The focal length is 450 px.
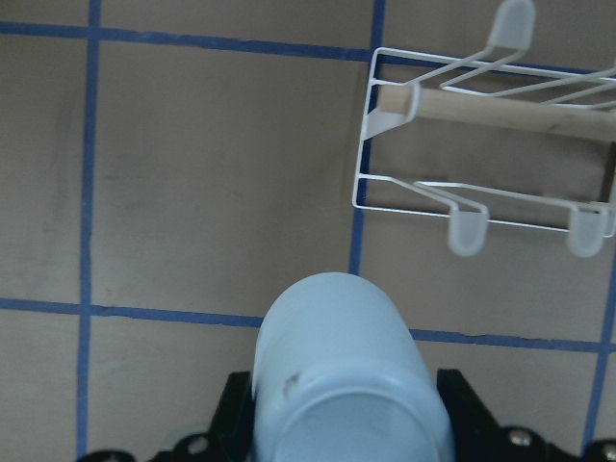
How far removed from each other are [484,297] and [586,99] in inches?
7.56

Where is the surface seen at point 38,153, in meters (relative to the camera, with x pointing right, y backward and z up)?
(-0.235, -0.387, 0.067)

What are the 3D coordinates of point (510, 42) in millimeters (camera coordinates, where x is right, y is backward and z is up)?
(101, -226, 95)

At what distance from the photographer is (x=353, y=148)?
1.272 ft

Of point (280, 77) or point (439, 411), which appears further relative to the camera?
point (280, 77)

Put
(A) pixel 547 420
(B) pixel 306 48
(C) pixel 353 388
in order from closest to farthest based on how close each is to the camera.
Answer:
(C) pixel 353 388 < (B) pixel 306 48 < (A) pixel 547 420

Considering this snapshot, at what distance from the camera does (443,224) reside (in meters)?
0.40

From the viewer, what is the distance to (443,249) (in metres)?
0.40

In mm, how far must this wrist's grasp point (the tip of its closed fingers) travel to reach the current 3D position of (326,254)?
242

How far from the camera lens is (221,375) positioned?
0.41m

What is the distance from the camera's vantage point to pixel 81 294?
1.321 feet

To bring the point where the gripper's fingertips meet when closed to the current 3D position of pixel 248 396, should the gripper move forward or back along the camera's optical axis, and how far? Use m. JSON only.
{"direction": "back", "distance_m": 0.019}

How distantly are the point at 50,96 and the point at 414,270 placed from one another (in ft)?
1.15

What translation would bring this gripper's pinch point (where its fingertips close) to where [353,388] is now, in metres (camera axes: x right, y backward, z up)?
(0.000, 0.040, 0.015)

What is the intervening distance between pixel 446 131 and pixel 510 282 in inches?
5.83

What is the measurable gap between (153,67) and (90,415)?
0.32m

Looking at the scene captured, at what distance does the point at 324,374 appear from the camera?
0.12 m

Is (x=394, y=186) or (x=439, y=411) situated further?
(x=394, y=186)

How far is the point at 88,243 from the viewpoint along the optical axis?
397 mm

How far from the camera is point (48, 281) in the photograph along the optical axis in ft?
1.32

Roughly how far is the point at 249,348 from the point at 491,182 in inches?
10.31

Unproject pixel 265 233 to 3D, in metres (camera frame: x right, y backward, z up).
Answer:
(-0.040, -0.397, -0.002)

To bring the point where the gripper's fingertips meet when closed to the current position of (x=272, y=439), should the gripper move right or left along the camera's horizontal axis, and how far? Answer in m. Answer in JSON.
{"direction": "left", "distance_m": 0.022}

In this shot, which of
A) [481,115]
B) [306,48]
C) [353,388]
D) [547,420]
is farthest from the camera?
[547,420]

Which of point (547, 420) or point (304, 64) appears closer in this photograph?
point (304, 64)

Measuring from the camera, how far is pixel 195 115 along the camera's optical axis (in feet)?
1.26

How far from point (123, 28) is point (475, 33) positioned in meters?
0.30
